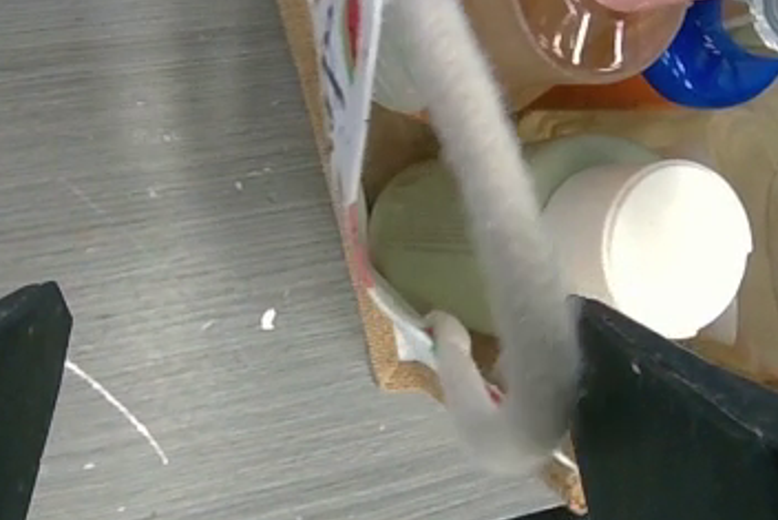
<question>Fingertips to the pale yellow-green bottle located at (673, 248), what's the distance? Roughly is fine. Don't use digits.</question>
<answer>One hundred nineteen millimetres</answer>
